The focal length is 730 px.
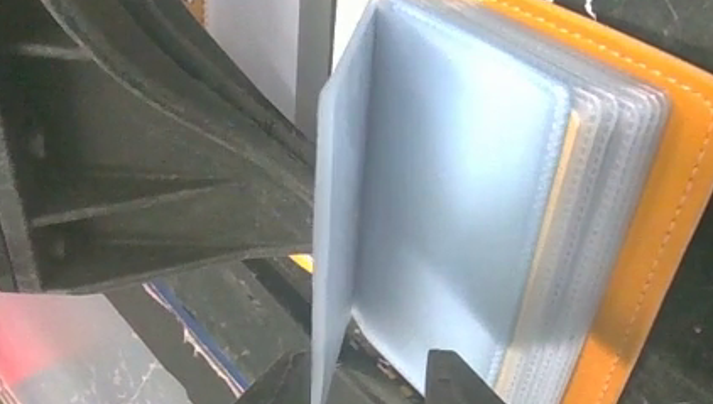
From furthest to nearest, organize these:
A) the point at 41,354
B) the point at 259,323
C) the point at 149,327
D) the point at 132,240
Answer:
the point at 41,354 → the point at 149,327 → the point at 259,323 → the point at 132,240

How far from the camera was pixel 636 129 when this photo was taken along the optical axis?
127 mm

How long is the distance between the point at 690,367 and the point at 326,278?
0.257 feet

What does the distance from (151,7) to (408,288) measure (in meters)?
0.084

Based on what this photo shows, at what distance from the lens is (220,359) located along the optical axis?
0.326 metres

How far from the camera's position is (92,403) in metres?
0.525

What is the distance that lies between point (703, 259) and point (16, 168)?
13.7 centimetres

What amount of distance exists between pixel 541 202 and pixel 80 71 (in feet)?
0.311

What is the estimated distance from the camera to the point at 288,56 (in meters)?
0.196

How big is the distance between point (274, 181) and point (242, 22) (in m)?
0.053

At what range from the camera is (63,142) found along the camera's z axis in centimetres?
16.2

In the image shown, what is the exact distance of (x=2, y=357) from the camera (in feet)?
2.352

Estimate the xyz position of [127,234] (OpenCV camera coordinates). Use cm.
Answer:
(-5.6, 0.8, 18.2)

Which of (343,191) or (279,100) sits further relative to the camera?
(279,100)

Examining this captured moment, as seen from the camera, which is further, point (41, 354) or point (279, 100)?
point (41, 354)

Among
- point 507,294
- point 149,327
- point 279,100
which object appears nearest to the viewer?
point 507,294

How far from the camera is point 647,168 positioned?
13.4cm

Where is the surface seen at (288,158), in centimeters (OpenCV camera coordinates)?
(-1.6, -1.0, 17.8)

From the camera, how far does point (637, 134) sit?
0.419ft

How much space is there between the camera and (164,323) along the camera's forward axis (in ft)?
1.158

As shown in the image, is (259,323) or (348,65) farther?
(259,323)

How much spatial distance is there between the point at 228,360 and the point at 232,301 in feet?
0.117

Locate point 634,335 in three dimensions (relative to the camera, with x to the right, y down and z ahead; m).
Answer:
(0.058, 0.028, 0.150)
